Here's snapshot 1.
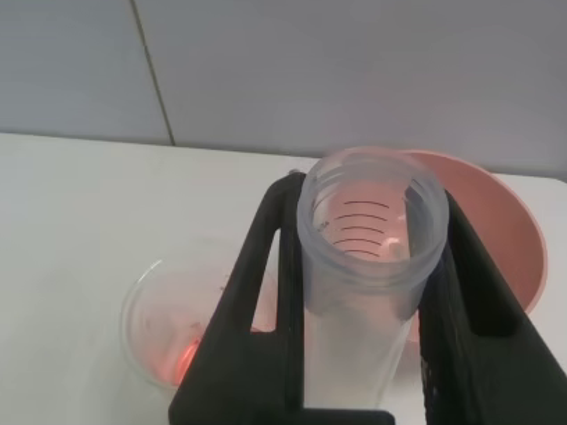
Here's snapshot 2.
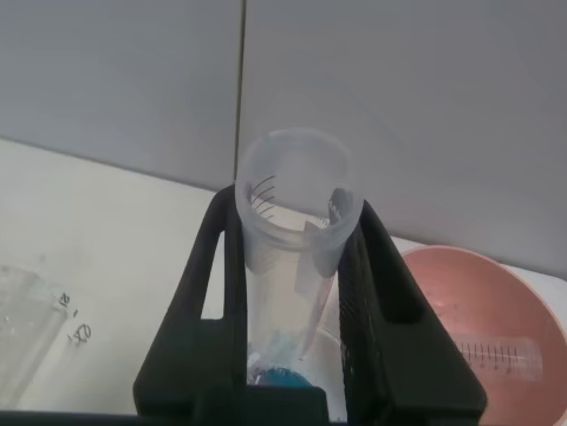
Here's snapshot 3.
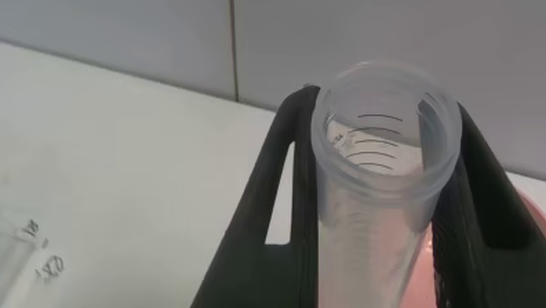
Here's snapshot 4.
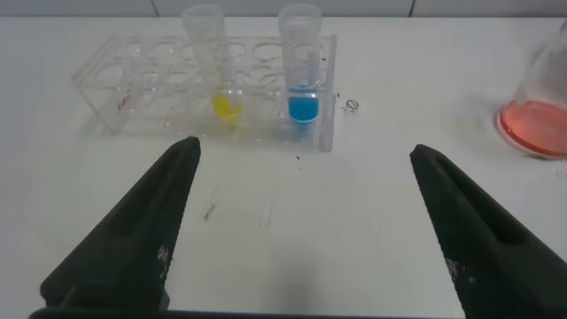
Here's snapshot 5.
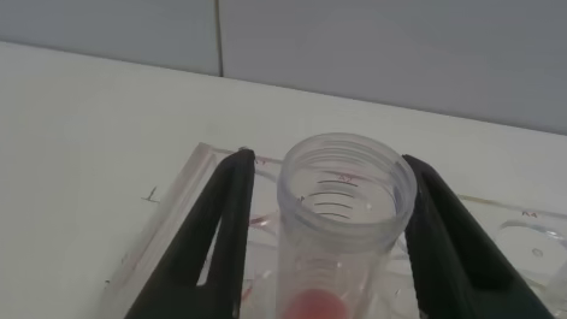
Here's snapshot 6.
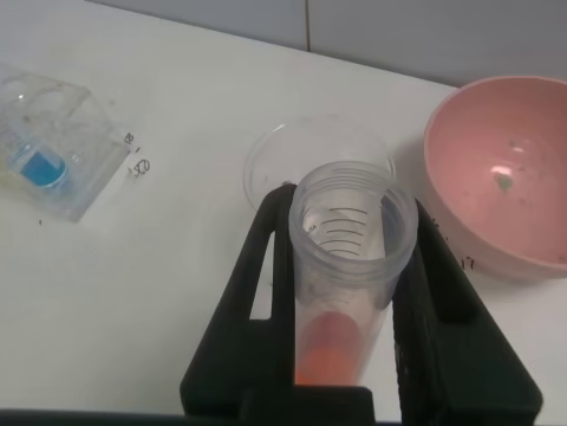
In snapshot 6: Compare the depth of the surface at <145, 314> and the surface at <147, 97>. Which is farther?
The surface at <147, 97>

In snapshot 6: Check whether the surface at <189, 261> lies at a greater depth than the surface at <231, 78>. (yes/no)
No

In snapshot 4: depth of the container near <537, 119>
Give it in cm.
25.6 centimeters

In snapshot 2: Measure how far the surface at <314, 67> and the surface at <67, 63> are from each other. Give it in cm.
23.2 centimeters

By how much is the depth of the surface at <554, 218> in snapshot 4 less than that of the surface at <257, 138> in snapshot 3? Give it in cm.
21.1 centimeters

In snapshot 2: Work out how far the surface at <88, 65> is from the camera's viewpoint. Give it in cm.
34.4 centimeters

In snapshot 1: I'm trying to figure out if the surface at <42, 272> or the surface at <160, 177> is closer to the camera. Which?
The surface at <42, 272>

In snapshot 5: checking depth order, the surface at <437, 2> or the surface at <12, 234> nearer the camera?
The surface at <12, 234>

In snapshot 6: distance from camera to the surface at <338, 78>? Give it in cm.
38.2 centimeters

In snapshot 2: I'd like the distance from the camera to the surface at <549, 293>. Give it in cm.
41.4 centimeters

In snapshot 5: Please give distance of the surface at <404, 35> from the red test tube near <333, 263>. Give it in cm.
23.4 centimeters

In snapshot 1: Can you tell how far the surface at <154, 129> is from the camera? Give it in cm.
42.9 centimeters

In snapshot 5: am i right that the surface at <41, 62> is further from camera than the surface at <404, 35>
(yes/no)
Yes

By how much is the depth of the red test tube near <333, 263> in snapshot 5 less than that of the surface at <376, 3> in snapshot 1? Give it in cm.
19.0 centimeters

